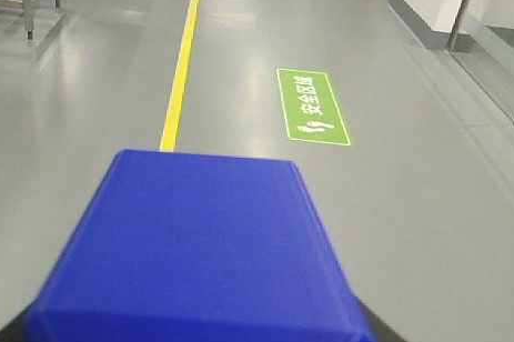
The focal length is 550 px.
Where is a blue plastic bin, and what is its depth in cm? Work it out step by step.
Position in the image: (195, 328)
Endpoints: (33, 303), (358, 303)
Span in the image = 358 − 33 = 325 px
Actual span ≈ 4.8 cm
Distance from the camera = focal length × actual span / span in the image = 550 × 4.8 / 325 = 8.1 cm
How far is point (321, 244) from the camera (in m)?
0.099
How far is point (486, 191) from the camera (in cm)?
208.5
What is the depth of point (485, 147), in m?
2.384
